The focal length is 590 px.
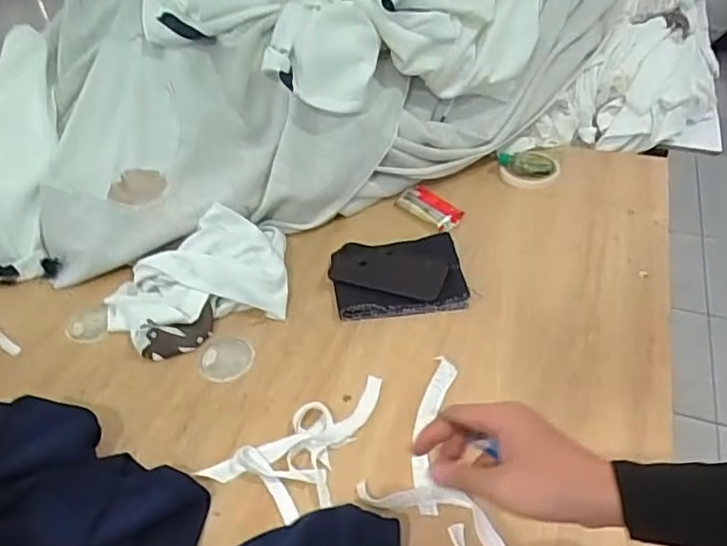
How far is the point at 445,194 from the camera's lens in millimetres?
924

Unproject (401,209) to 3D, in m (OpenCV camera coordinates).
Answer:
(0.059, -0.100, 0.928)

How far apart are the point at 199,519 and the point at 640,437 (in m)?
0.490

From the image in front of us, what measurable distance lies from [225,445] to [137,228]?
354mm

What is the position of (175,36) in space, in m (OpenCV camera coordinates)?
(-0.273, -0.343, 0.865)

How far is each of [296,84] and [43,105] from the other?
0.430 metres

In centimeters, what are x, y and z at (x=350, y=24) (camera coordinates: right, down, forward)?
(-1.9, -35.7, 85.6)

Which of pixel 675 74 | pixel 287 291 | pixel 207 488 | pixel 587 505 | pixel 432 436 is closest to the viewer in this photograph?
pixel 587 505

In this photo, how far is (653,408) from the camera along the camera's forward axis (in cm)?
68.7

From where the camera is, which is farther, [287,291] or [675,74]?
[675,74]

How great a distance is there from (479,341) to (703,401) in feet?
3.886

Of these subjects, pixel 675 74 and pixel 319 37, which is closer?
pixel 319 37

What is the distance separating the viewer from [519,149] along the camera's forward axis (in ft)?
3.333

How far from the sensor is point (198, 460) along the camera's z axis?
0.628 m

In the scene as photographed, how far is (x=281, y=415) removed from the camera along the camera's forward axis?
0.670 meters

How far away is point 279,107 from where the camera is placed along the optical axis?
847 millimetres

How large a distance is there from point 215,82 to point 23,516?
1.998 ft

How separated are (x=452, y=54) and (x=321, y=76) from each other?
214 mm

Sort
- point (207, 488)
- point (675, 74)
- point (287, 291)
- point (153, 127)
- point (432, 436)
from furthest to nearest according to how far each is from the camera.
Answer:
1. point (675, 74)
2. point (153, 127)
3. point (287, 291)
4. point (207, 488)
5. point (432, 436)

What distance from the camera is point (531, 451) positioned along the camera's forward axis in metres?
0.448

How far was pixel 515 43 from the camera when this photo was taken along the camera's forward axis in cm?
101.0

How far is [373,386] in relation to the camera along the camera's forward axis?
669 mm

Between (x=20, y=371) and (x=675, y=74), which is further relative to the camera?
(x=675, y=74)
